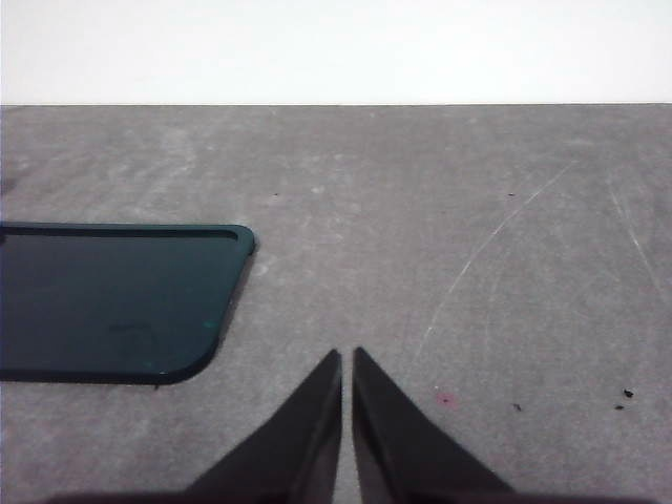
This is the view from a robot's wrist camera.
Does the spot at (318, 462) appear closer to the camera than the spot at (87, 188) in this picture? Yes
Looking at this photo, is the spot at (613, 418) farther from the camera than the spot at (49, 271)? No
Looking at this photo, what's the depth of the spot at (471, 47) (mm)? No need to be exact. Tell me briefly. 638 mm or so.
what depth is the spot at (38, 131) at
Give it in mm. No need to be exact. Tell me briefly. The spot at (38, 131) sits about 610 mm away.
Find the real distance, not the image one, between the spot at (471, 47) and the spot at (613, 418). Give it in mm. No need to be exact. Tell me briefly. It comes to 535 mm.
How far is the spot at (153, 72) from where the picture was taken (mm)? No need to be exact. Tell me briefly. Close to 673 mm.
